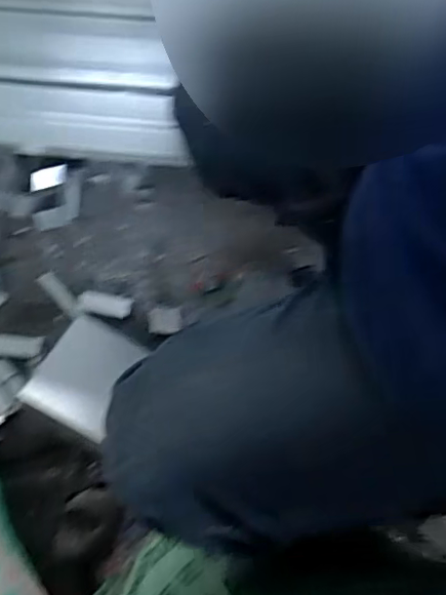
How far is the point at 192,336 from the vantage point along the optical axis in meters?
0.487

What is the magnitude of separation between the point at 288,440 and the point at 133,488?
0.394 ft

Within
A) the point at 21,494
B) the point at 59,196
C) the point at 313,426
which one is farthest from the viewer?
the point at 59,196

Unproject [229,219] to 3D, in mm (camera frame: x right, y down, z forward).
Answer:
(5, -121, 917)

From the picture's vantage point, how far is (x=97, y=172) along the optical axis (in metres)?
0.892

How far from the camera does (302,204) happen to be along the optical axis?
0.572 meters

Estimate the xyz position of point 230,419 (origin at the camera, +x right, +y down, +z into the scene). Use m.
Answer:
(0.004, 0.087, 0.423)

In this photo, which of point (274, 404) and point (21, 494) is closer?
point (274, 404)

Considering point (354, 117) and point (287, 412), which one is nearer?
point (287, 412)

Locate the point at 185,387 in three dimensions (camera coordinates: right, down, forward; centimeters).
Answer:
(-3.0, 6.6, 43.1)

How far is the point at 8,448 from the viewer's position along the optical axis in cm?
79.5

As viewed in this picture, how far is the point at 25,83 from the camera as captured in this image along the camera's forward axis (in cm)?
81.8

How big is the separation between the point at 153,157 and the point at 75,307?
243 millimetres

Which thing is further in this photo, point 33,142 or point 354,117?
point 33,142

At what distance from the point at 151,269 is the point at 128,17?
344mm

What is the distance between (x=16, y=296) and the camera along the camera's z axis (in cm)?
85.5

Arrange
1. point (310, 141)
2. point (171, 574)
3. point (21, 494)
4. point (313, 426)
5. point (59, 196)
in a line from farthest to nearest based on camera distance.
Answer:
1. point (59, 196)
2. point (21, 494)
3. point (310, 141)
4. point (171, 574)
5. point (313, 426)

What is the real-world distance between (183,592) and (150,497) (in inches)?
6.10

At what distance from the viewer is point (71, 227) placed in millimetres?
889

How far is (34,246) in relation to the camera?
87.6 centimetres

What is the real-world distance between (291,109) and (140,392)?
33.9cm

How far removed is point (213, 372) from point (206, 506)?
0.097 metres

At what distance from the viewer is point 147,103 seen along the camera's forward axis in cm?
83.3
